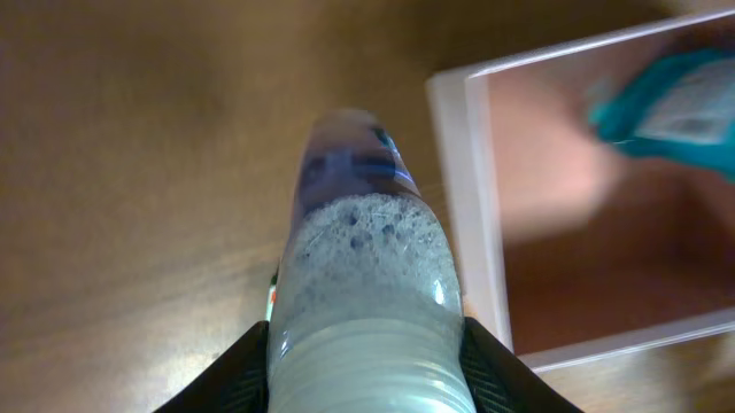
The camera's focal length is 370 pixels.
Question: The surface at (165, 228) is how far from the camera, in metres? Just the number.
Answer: 0.296

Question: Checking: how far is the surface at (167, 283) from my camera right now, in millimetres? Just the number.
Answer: 311

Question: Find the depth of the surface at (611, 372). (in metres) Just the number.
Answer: 0.371

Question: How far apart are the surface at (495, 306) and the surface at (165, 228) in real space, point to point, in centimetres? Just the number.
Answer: 25.3

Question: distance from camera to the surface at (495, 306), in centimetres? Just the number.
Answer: 23.0

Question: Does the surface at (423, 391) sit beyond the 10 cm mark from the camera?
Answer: No.

